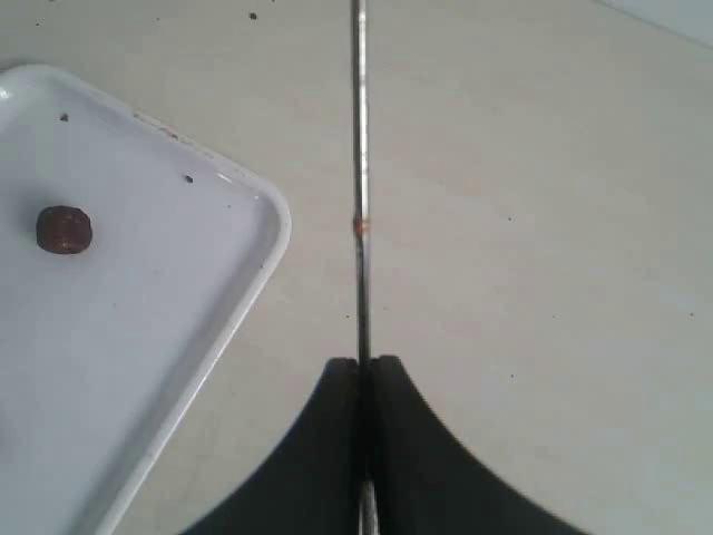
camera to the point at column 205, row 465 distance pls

10.4 inches

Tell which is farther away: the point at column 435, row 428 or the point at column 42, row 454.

the point at column 42, row 454

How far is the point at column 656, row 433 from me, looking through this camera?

10.8 inches

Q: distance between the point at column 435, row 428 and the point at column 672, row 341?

9.9 inches

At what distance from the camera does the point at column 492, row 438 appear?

10.7 inches

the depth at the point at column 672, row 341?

11.3 inches

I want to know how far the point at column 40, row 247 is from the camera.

11.4 inches

